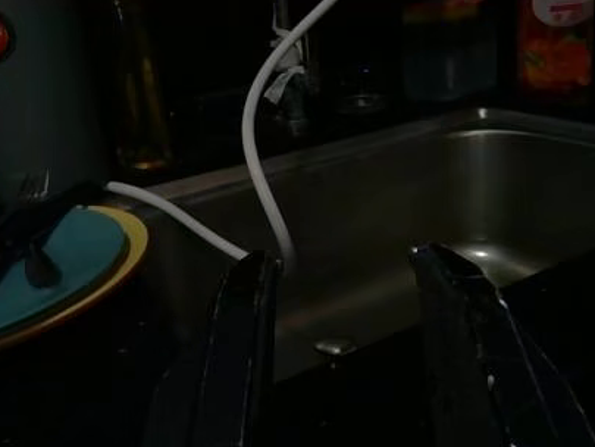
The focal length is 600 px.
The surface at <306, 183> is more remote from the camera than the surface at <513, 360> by 60.9 centimeters.
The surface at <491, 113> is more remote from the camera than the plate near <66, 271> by 40.8 centimeters.
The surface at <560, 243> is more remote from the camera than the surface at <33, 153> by 17.7 centimeters.
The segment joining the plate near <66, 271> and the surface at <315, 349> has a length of 35.5 centimeters.
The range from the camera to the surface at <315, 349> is 66.7 centimeters.
